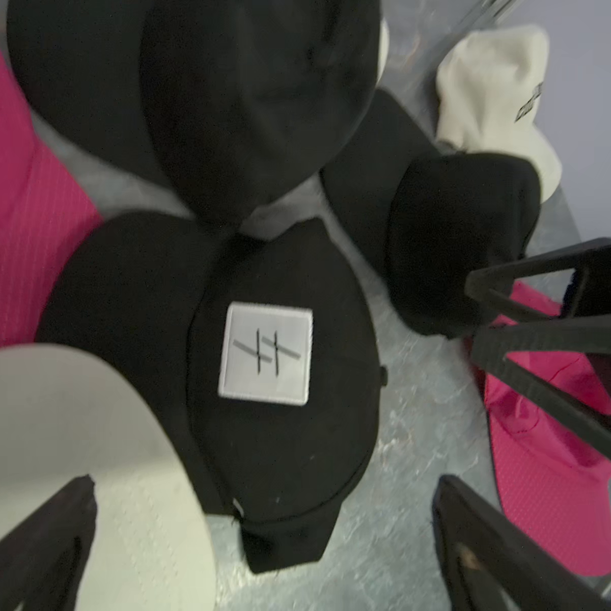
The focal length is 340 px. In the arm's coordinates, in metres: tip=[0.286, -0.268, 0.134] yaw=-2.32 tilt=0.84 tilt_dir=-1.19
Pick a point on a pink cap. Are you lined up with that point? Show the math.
Pink cap: at (552, 474)
Where the gripper would land, going straight down: (184, 457)
Offset right in the image ≈ 0.344 m
Offset up in the image ≈ -0.037 m
Image right, in the arm's axes = (cos(yaw), sin(yaw)) = (cos(-2.32), sin(-2.32)) = (-0.681, -0.732)
Image up, in the arm's axes = (-sin(yaw), cos(yaw)) = (0.732, -0.681)
Move = offset right × image right + offset up × image up = 0.344 × (-0.681, -0.732) + (-0.037) × (0.732, -0.681) = (-0.261, -0.227) m
New position = tip + move = (0.286, -0.268) + (-0.261, -0.227) = (0.025, -0.495) m
Length of the move = √((-0.261)² + (-0.227)²) = 0.346 m
Lined up (within 0.02 m)? 0.346 ≥ 0.02, so no
